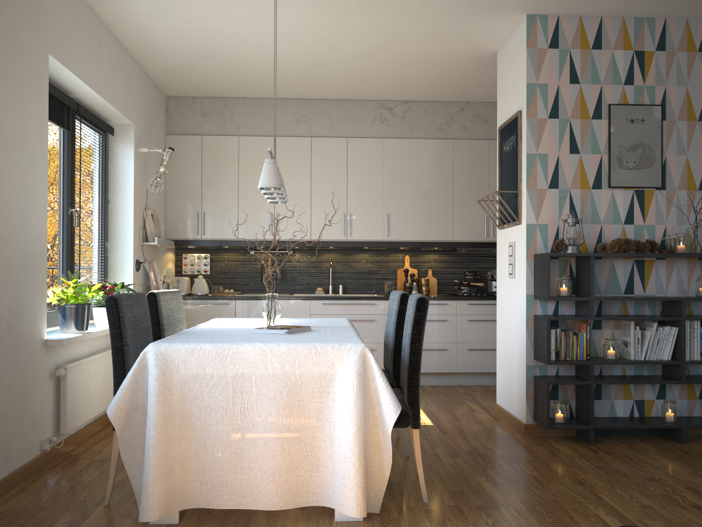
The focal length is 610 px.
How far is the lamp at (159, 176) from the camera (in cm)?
502.0
